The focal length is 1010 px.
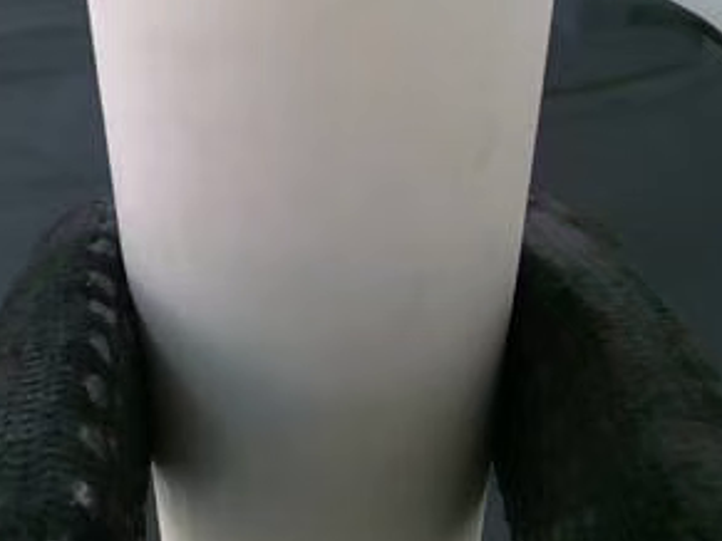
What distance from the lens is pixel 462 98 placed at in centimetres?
6.6

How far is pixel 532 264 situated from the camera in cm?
8.3

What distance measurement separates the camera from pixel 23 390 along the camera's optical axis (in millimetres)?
64

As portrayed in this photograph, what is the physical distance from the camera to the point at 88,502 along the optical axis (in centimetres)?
6.0

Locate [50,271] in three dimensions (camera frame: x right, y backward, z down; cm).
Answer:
(-2.4, -7.7, 0.0)

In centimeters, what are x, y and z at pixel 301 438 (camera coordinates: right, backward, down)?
(-0.5, -7.8, 1.3)

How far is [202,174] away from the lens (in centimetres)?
6.7

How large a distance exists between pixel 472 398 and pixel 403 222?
2.0 centimetres

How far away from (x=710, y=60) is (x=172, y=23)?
1.561ft

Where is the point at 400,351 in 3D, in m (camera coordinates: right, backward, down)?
(0.003, -0.074, 0.006)

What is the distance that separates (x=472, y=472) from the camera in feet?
0.293

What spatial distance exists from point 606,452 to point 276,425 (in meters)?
0.024

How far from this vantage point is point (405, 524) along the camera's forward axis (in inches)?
3.40

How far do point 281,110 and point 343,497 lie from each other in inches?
1.33

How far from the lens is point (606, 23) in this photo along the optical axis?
524 millimetres

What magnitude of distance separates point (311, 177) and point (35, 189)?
1.168 feet

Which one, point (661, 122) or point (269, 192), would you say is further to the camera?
point (661, 122)

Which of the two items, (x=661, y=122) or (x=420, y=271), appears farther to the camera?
(x=661, y=122)

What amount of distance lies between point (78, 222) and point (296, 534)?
3.2 centimetres

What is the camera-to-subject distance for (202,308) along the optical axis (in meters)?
0.073
